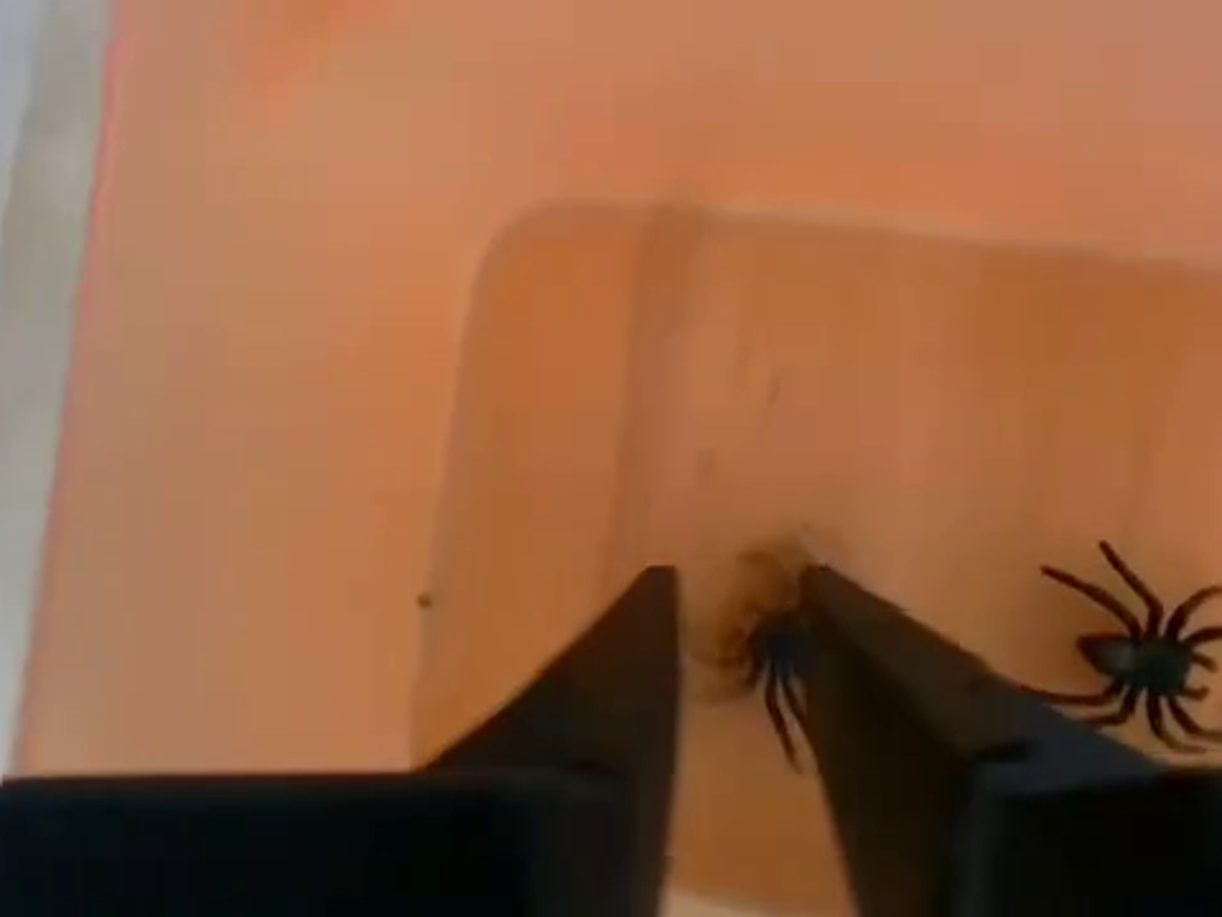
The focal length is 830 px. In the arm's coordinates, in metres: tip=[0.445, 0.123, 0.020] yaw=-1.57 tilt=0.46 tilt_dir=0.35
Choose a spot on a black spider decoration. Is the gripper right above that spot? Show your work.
Black spider decoration: at (775, 653)
Spot straight below the gripper: (759, 586)
Gap right in the picture ~ 0.003 m
Gap up in the picture ~ -0.011 m
Picture right, in the arm's axes = (cos(yaw), sin(yaw)) = (cos(-1.57), sin(-1.57)) = (0.001, -1.000)
Picture up, in the arm's axes = (-sin(yaw), cos(yaw)) = (1.000, 0.001)
Move = gap right * picture right + gap up * picture up = 0.003 * (0.001, -1.000) + (-0.011) * (1.000, 0.001) = (-0.011, -0.003) m
Target = tip + move = (0.445, 0.123) + (-0.011, -0.003) = (0.434, 0.120) m
Length of the move = sqrt((-0.011)**2 + (-0.003)**2) = 0.011 m
Lined up (within 0.02 m)? 0.011 < 0.02, so yes
